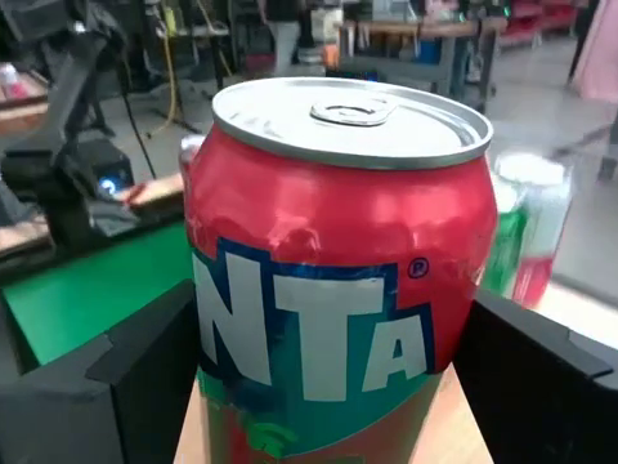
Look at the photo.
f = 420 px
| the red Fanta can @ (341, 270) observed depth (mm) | 66 |
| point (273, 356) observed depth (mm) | 75 |
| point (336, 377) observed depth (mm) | 76 |
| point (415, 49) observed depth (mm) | 3466 |
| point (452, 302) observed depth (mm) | 78 |
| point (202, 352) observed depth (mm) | 91 |
